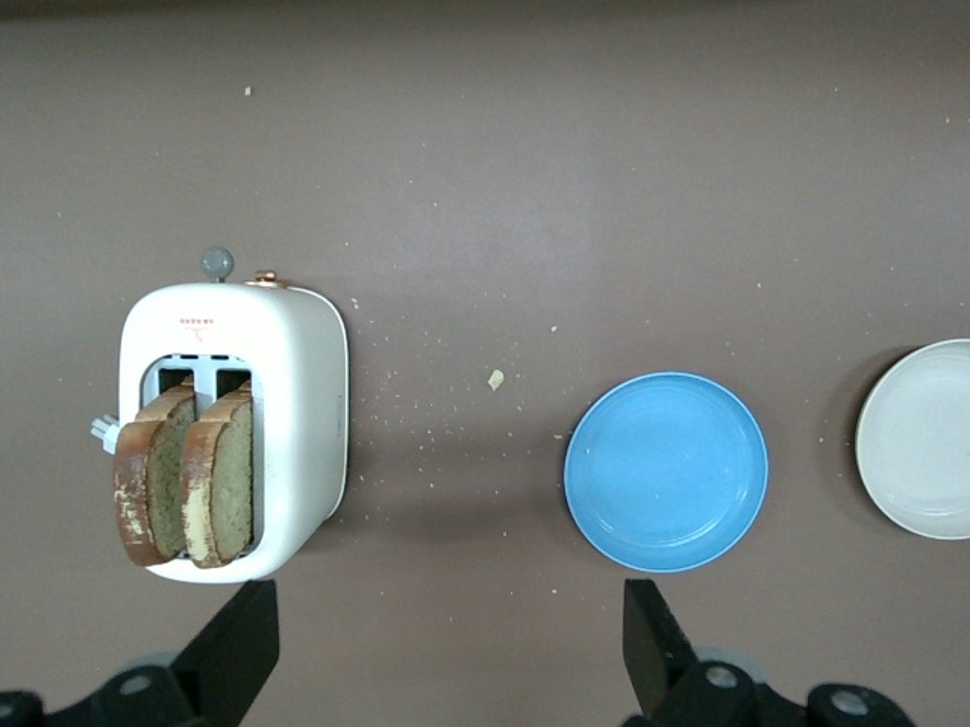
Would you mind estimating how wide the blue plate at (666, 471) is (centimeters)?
19.9
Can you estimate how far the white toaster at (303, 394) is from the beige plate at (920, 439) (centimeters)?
58.4
